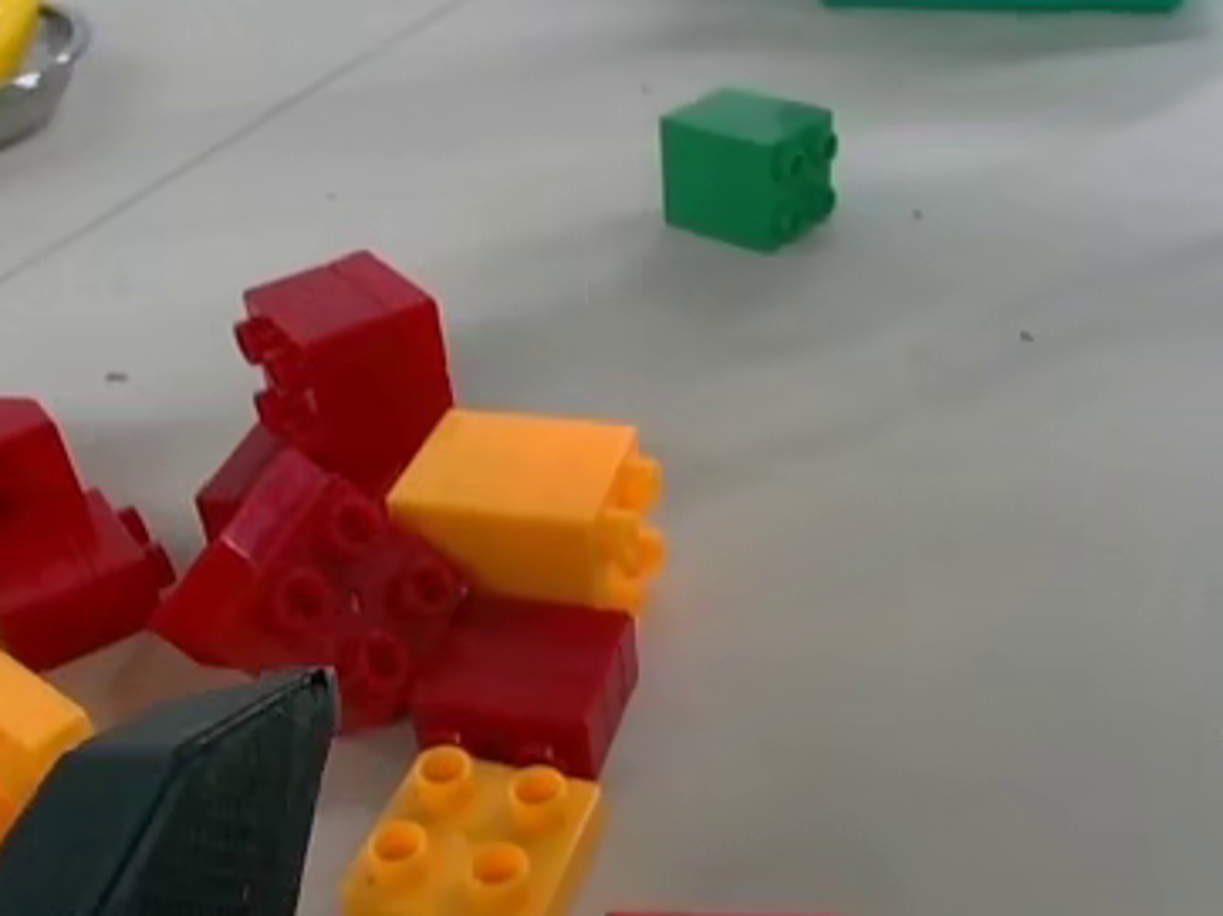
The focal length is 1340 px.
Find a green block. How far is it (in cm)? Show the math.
Position in the image: (748, 160)
Opposite edges: (664, 165), (829, 175)
Apparent size = sqrt((829 - 664)^2 + (175 - 165)^2) = 165 px
Actual size ≈ 4.5 cm
Depth = focal length * actual size / apparent size = 1340 * 4.5 / 165 = 36.5 cm
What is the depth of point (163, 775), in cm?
7.4
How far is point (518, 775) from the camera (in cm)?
19.7
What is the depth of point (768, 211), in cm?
35.0
